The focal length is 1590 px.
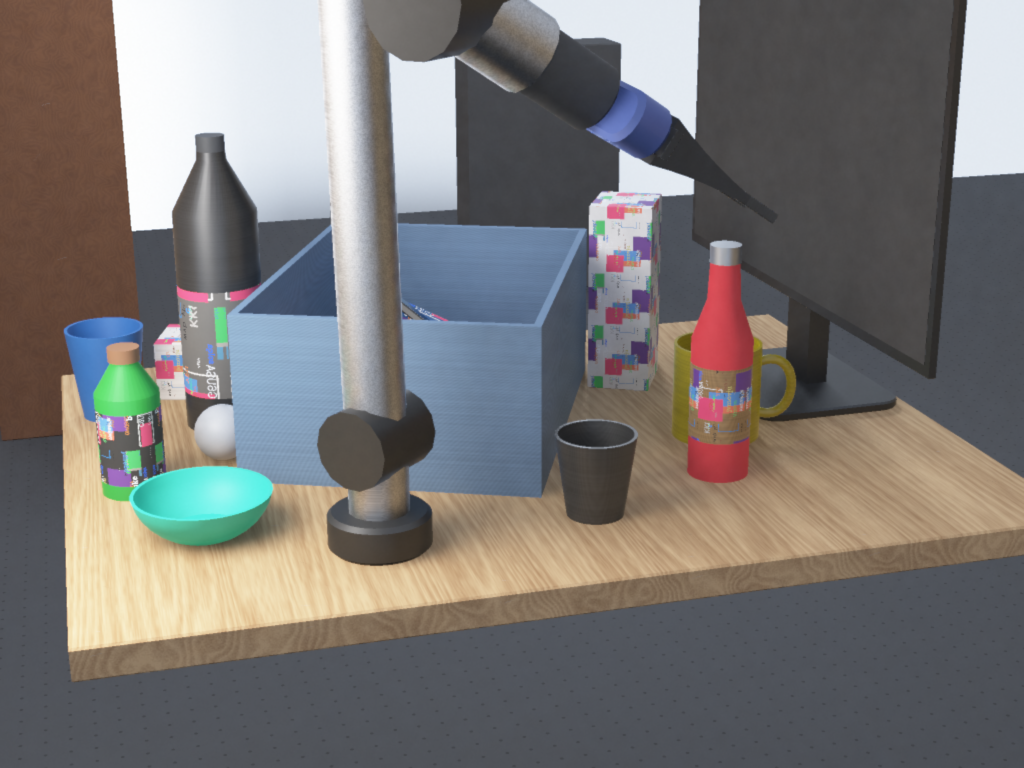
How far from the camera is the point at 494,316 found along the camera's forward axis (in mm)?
1874

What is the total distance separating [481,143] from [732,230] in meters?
3.140

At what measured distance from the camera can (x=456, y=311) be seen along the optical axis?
6.165 ft

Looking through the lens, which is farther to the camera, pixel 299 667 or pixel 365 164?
pixel 299 667

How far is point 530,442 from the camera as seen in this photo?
4.905 feet

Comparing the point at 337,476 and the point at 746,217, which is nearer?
the point at 337,476

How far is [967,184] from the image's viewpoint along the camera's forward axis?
680.2 cm

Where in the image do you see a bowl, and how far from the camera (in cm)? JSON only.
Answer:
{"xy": [201, 502], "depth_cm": 147.5}

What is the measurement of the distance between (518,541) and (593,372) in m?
0.434

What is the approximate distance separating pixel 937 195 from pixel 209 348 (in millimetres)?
745

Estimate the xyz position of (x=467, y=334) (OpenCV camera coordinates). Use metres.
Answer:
(-0.041, -0.046, 1.470)

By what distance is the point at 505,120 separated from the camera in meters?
4.995

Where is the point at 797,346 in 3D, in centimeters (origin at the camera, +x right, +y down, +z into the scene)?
(32.6, -4.3, 180.9)

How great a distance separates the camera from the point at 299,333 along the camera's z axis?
1495mm

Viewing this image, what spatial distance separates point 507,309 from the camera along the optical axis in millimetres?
1869

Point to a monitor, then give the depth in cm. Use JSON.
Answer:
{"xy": [835, 176], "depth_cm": 166.0}

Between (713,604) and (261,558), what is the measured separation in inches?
70.22

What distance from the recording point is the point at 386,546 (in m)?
1.361

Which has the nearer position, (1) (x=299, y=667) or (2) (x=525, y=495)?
(2) (x=525, y=495)
